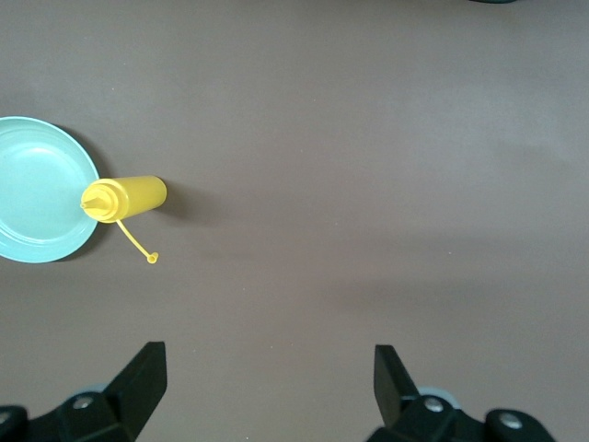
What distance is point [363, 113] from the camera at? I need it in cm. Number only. 50.6
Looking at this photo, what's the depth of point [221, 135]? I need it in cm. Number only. 50.2
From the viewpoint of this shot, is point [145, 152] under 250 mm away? no
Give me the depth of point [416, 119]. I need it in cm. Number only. 51.1
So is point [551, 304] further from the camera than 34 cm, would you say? yes
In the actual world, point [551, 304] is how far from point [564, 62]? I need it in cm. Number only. 37.1
